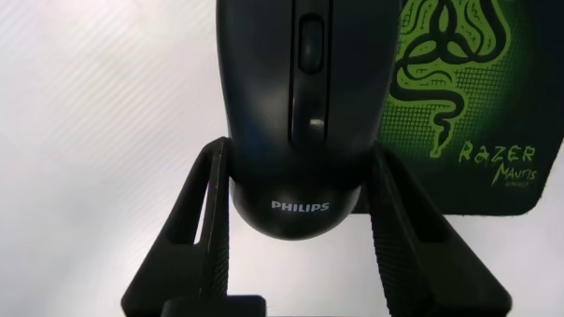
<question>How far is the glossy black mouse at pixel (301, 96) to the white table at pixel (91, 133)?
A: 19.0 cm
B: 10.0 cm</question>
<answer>A</answer>
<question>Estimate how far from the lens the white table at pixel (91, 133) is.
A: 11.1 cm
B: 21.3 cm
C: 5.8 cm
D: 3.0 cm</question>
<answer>B</answer>
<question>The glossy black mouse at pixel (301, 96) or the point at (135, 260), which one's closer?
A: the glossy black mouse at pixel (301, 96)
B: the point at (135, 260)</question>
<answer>A</answer>
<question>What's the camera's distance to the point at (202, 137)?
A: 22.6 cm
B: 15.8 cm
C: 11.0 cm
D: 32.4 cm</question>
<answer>A</answer>
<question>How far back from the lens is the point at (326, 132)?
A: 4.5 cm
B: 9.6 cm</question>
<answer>B</answer>
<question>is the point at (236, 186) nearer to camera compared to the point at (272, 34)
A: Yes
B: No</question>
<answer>B</answer>
